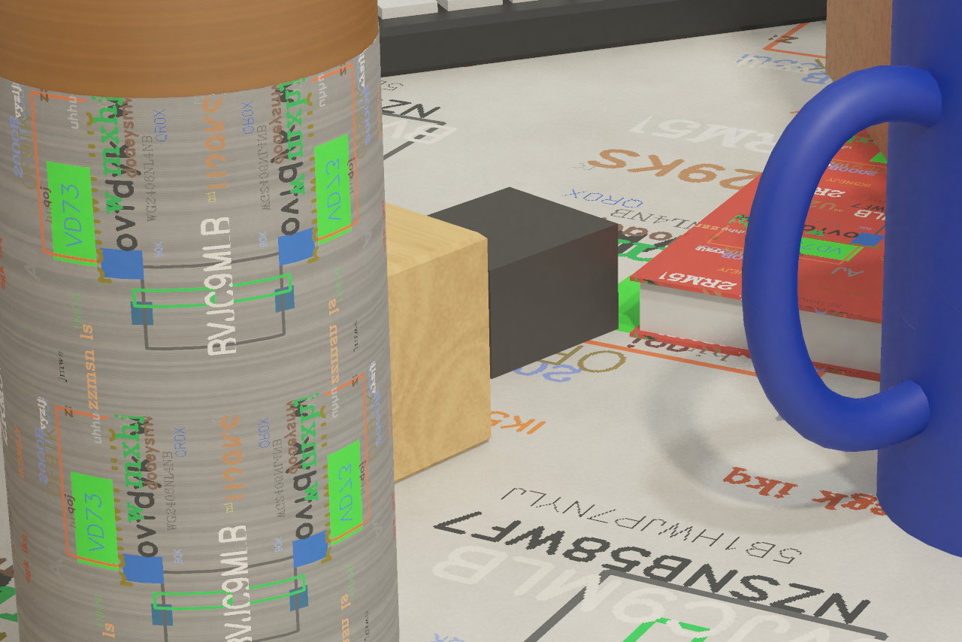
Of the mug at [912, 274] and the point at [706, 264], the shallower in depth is the mug at [912, 274].
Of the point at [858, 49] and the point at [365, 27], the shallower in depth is the point at [365, 27].
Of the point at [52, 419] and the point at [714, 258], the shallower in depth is the point at [52, 419].
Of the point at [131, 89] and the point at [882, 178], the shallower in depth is the point at [131, 89].
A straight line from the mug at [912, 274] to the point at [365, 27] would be 140 millimetres long.
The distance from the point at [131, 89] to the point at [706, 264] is 246 millimetres.
